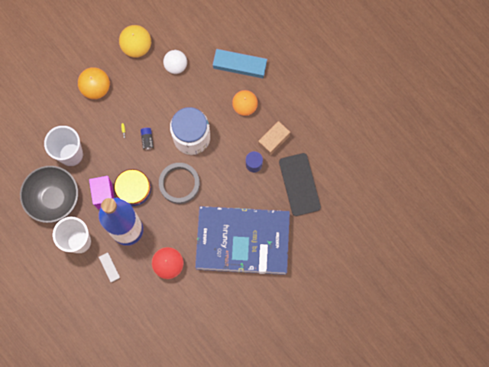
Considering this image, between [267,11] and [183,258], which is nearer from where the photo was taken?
[183,258]

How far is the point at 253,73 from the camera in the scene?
2164mm

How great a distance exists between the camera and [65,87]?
2.183 m

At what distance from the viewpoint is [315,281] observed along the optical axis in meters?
2.079

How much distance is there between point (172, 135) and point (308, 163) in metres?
0.333

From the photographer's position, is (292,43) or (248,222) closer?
(248,222)

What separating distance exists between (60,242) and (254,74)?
615mm

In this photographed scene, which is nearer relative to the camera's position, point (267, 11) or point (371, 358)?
point (371, 358)

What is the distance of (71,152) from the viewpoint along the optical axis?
7.029ft

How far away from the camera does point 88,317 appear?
2.060 metres

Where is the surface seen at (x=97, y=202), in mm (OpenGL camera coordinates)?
(-340, -43, -2053)

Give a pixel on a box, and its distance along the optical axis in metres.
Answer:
(273, 138), 2.112 metres

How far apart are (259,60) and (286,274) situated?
0.523 m

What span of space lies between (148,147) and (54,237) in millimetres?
314

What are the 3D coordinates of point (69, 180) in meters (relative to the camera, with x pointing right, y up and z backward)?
(-0.413, 0.006, -2.106)

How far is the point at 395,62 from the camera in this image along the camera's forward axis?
7.208 ft

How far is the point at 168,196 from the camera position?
2.098 metres

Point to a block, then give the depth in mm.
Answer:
(101, 190), 2059 mm

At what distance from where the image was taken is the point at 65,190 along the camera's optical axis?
2121mm
